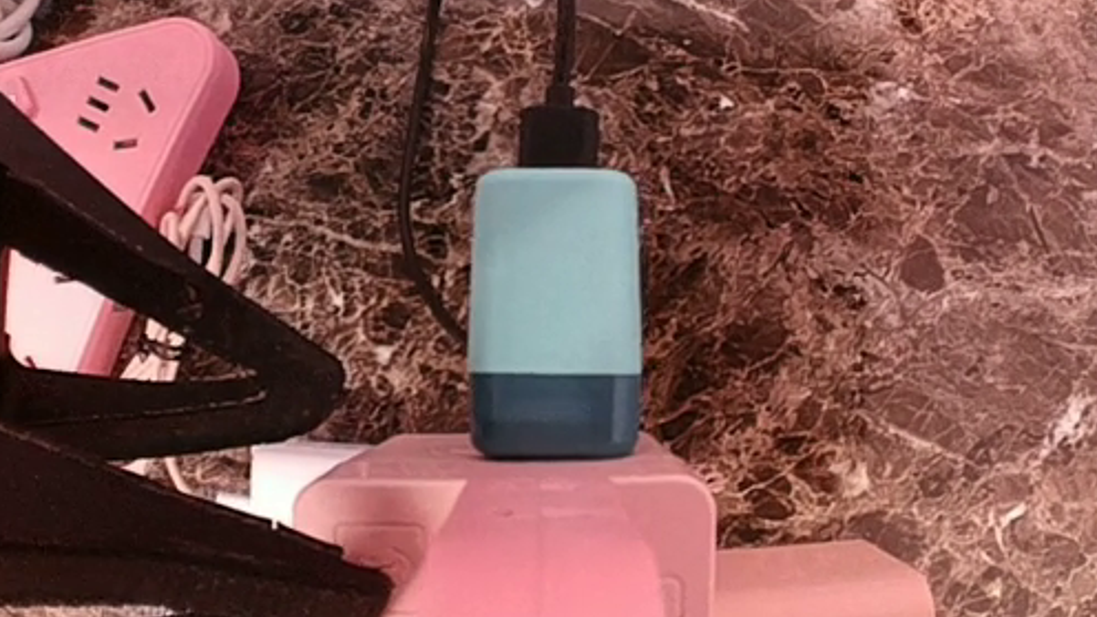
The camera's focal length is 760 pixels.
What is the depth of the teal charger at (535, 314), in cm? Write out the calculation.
Real size ≈ 2.6 cm
Endpoints: (469, 314), (640, 314)
Apparent size = 640 − 469 = 171 px
Depth = focal length × real size ÷ apparent size = 760 × 2.6 ÷ 171 = 11.6 cm
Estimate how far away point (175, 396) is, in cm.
12.0
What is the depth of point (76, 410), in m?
0.113
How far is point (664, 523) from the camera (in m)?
0.096
